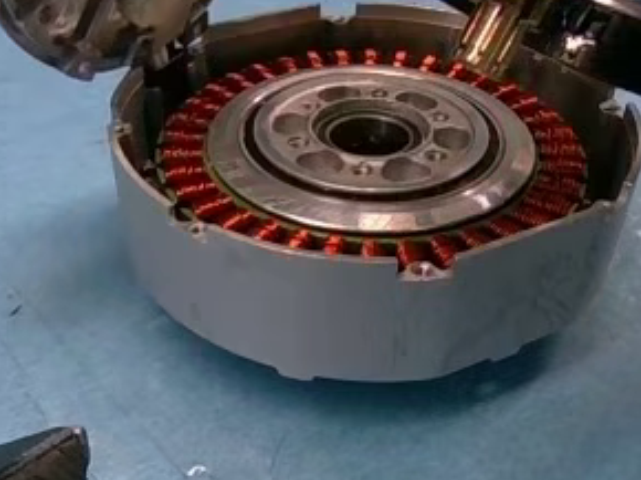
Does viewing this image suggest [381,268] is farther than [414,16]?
No

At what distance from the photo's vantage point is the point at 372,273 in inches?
4.73

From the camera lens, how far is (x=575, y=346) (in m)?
0.157

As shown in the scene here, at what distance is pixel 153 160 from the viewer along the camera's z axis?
0.164 m

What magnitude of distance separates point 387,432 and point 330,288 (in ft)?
0.099

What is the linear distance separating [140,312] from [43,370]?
0.021 meters

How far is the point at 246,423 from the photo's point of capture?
0.452 feet

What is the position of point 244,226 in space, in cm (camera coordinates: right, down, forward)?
(-1.2, -0.2, 13.8)

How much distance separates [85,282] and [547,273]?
0.086 metres

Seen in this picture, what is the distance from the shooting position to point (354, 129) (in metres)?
0.165

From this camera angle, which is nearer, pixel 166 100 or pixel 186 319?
pixel 186 319

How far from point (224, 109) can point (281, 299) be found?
0.177 feet

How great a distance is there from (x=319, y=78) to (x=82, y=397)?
0.078 meters

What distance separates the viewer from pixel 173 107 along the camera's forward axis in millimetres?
172

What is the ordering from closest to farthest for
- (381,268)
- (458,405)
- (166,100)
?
(381,268) < (458,405) < (166,100)

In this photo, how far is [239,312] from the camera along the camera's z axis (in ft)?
0.427

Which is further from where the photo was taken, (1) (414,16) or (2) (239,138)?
(1) (414,16)

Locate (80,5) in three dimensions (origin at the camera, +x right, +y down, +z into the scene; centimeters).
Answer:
(-3.9, -3.7, 14.2)

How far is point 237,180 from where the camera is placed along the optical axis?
0.147 metres

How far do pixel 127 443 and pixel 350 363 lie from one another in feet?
0.123

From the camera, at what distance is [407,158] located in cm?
15.2

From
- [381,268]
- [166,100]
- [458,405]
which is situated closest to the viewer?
[381,268]

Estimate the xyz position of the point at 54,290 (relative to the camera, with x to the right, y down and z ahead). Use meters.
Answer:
(-0.050, 0.010, 0.163)
